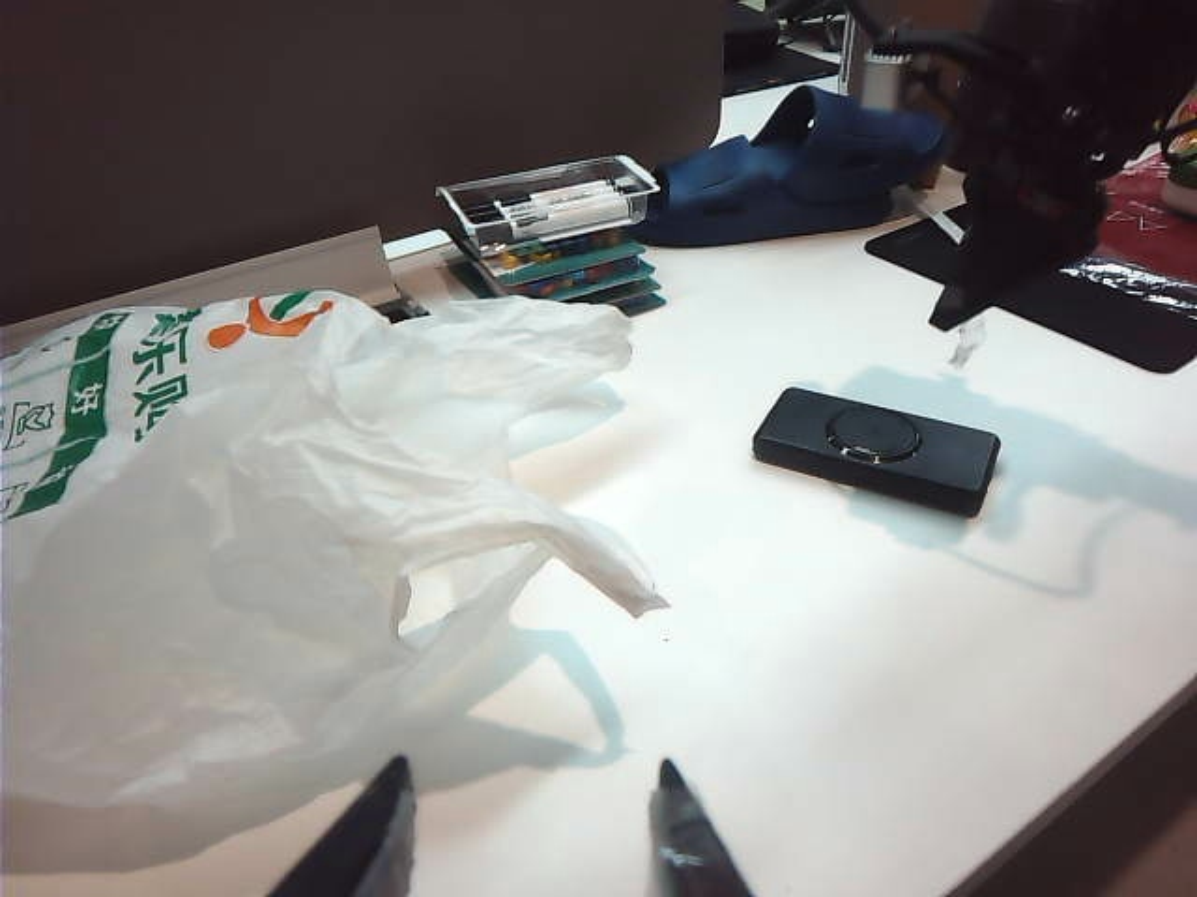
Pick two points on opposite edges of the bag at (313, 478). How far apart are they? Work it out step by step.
Physical size ≈ 19.4 cm
Endpoints: (297, 295), (338, 749)
Size in pixels = √((338 - 297)² + (749 - 295)²) = 456 px
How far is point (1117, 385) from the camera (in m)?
0.597
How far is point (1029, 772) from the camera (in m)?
0.369
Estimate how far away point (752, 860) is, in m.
0.345
